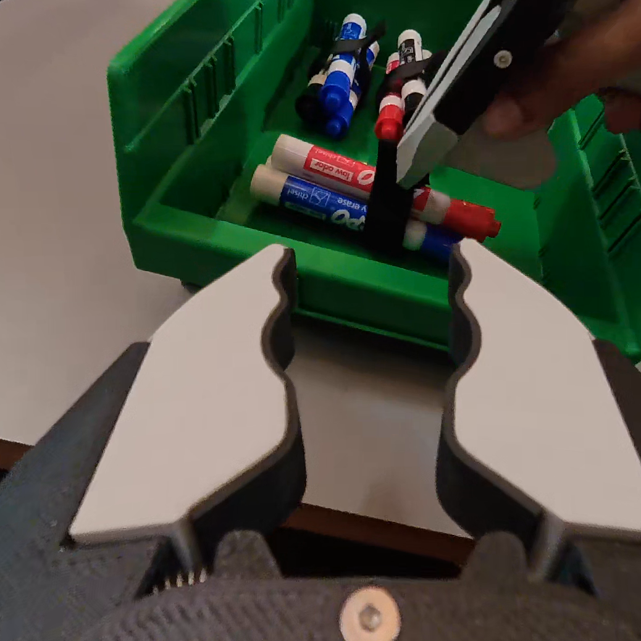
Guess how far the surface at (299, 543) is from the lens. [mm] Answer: The surface at (299, 543) has a depth from the camera of 206 millimetres.
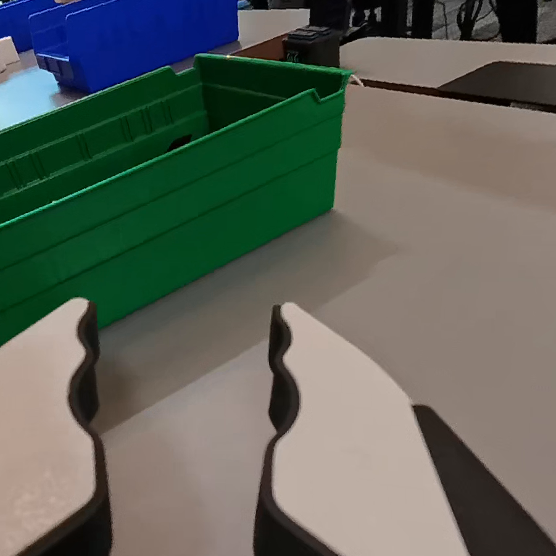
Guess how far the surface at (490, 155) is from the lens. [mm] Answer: The surface at (490, 155) has a depth from the camera of 474 millimetres.
